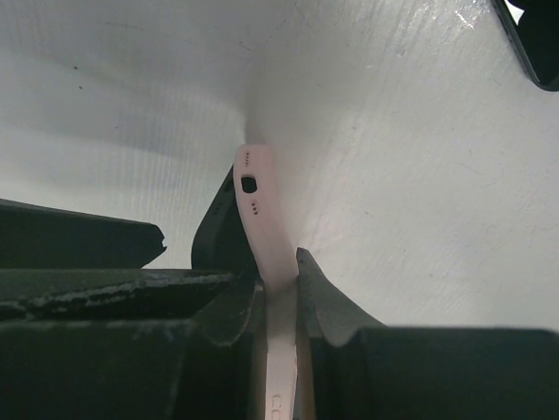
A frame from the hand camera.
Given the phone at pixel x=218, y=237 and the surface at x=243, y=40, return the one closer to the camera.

The phone at pixel x=218, y=237 is closer to the camera.

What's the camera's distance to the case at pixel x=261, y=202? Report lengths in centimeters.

Around 11 centimeters.

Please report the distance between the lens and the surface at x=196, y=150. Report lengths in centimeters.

Its depth is about 17 centimeters.

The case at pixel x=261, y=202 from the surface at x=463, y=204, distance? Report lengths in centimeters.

Approximately 12 centimeters.

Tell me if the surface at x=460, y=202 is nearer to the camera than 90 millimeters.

no

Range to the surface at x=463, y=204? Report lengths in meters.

Looks like 0.18 meters.

